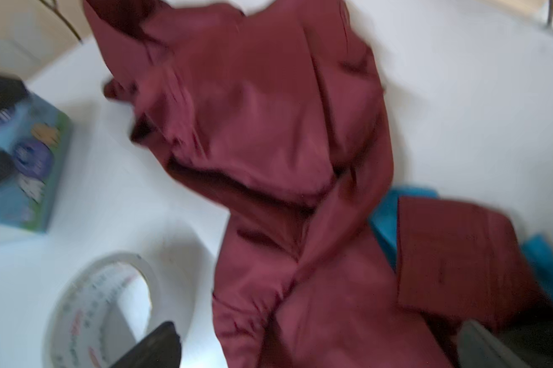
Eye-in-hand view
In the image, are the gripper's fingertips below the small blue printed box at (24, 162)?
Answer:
yes
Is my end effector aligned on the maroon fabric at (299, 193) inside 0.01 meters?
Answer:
no
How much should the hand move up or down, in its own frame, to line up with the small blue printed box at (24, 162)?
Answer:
down by 0.029 meters
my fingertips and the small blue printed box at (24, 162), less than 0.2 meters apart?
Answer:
no
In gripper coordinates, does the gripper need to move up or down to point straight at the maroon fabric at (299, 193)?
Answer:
down
